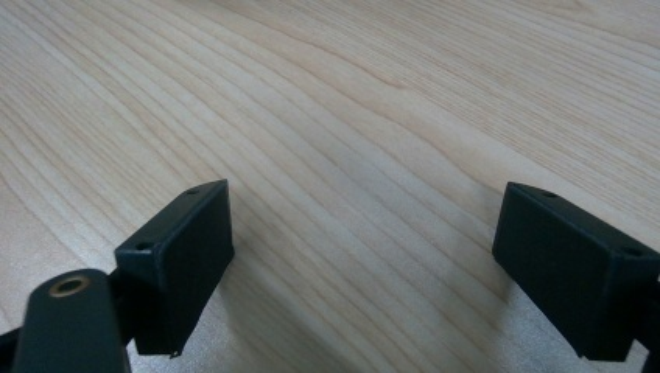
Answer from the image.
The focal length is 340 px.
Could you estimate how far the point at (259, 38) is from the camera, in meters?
Roughly 0.147 meters from the viewpoint.
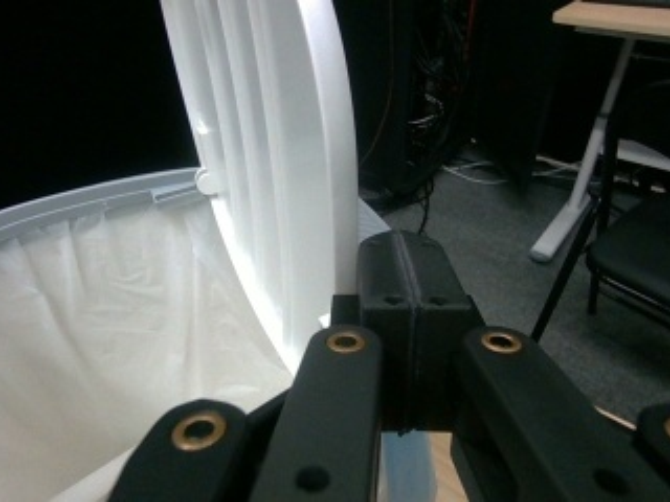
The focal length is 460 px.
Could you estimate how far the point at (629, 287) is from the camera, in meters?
Roughly 0.788 meters from the viewpoint.
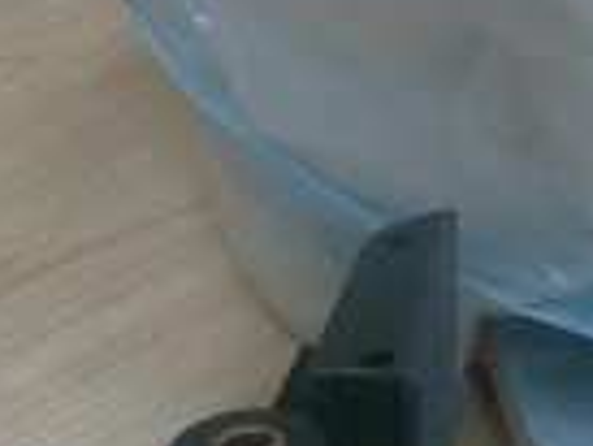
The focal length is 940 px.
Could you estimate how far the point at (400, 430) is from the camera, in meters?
Roughly 0.075 meters from the viewpoint.
